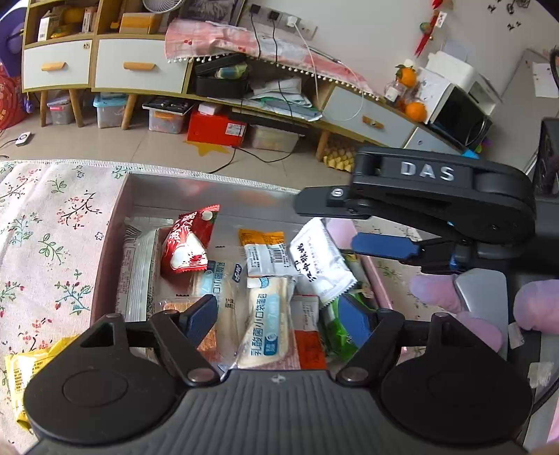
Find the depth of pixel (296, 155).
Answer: 89.9 cm
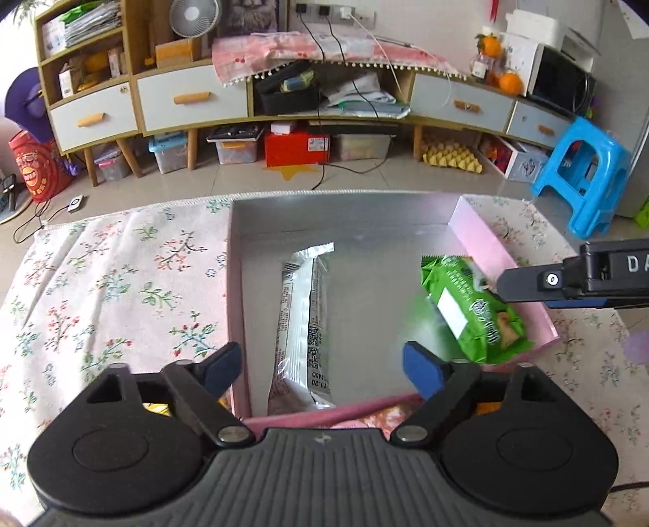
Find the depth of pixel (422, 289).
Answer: 21.1 cm
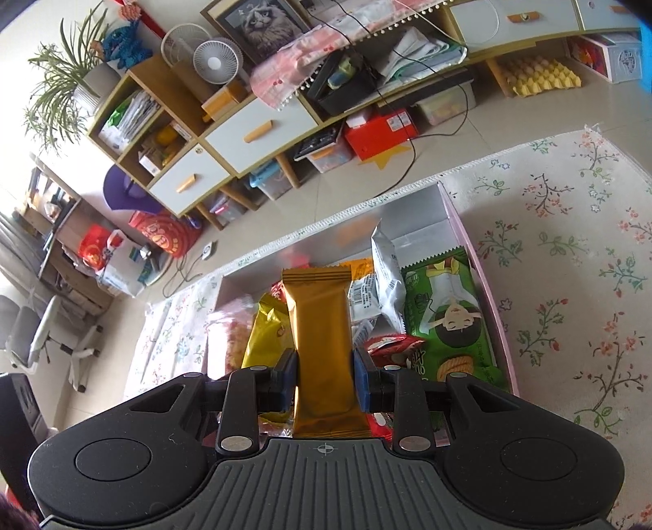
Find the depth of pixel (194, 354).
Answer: 33.6 cm
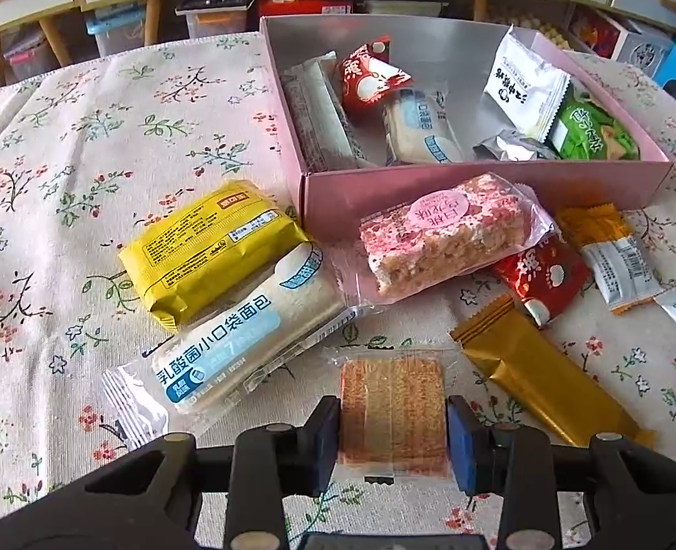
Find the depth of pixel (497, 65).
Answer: 25.1 cm
